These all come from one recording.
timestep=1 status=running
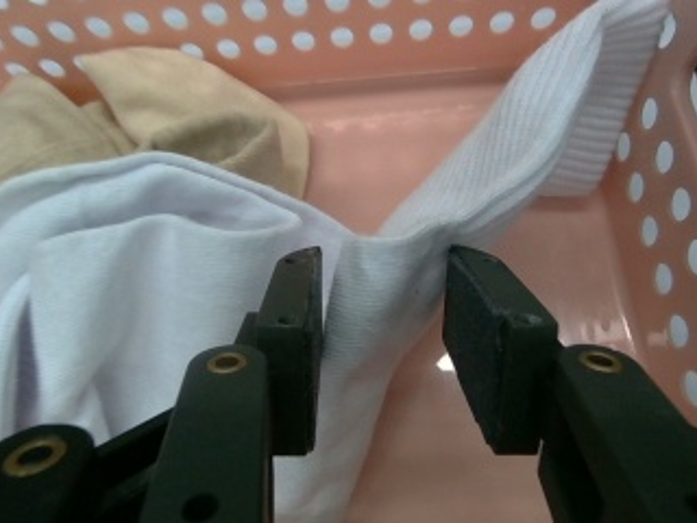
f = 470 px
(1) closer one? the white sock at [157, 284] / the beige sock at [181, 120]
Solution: white sock
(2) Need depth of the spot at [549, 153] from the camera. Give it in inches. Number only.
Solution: 3.9
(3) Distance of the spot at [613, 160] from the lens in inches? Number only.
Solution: 6.2
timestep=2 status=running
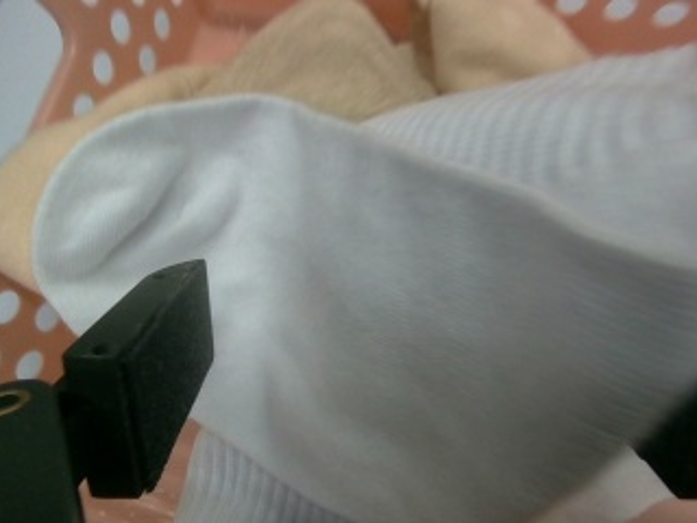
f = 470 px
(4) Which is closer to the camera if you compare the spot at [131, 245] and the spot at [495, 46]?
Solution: spot at [131, 245]
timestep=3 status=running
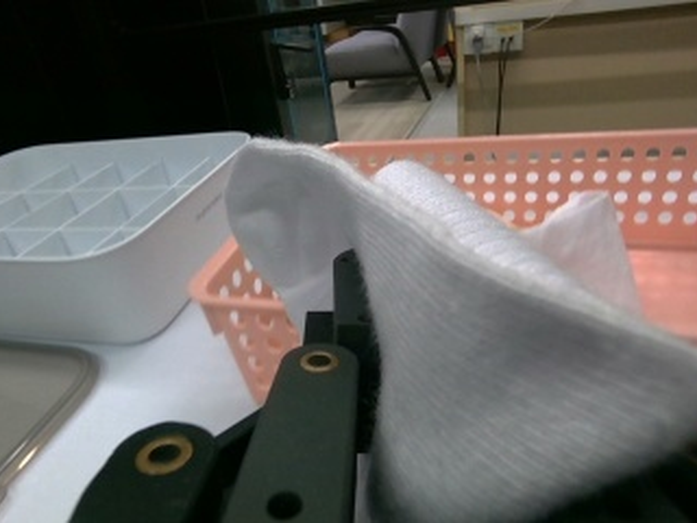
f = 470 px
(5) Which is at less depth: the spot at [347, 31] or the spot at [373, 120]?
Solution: spot at [373, 120]
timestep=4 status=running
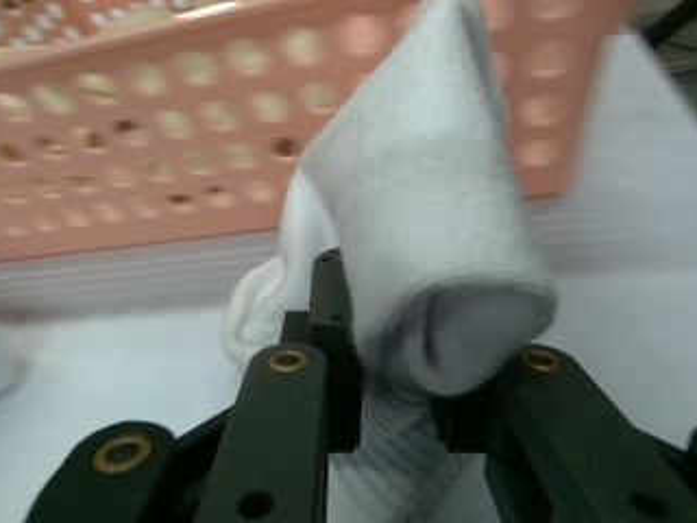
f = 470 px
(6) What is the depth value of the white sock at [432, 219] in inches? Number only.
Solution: 2.7
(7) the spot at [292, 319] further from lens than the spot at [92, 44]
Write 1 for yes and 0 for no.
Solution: 0
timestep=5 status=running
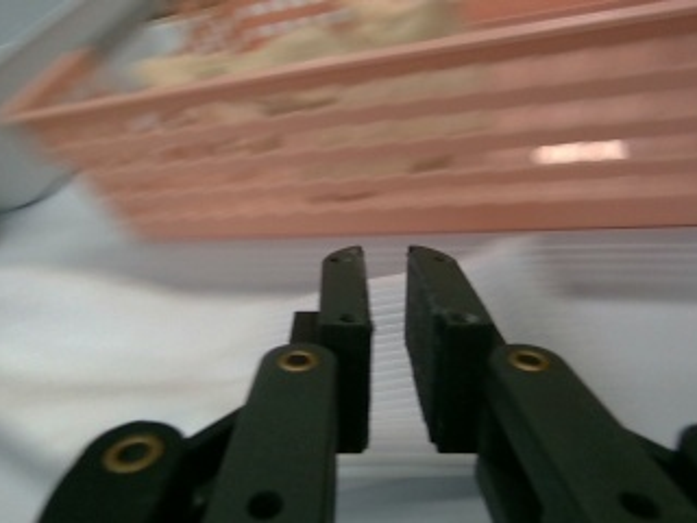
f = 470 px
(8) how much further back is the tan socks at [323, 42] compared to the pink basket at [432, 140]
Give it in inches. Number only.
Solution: 4.6
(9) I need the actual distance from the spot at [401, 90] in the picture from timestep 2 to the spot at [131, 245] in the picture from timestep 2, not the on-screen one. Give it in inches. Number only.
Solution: 3.4
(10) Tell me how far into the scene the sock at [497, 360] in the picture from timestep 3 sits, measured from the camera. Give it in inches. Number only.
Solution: 2.5
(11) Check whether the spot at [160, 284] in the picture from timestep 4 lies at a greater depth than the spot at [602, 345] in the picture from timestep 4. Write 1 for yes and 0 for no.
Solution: 1
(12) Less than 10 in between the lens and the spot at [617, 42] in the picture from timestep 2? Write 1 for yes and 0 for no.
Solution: 1
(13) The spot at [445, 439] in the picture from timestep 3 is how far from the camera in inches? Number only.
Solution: 2.7
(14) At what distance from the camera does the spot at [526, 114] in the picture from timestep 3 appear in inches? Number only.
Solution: 58.9
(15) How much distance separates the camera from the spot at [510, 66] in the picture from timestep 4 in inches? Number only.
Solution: 4.8
